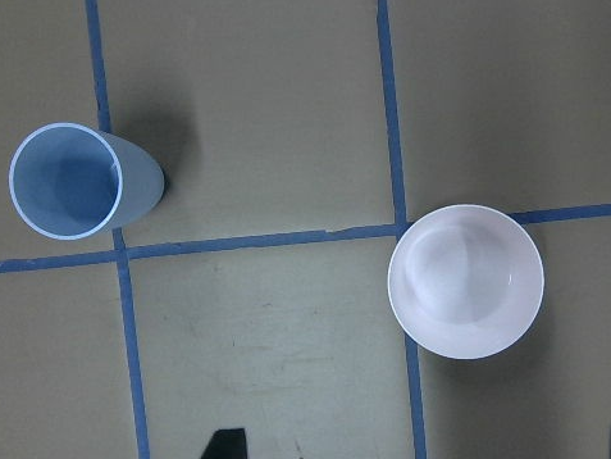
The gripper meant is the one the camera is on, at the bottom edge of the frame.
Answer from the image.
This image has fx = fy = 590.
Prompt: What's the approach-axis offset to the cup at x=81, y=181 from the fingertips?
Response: 32.1 centimetres

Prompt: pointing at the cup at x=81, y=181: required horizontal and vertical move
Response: left 25.3 centimetres, up 5.7 centimetres

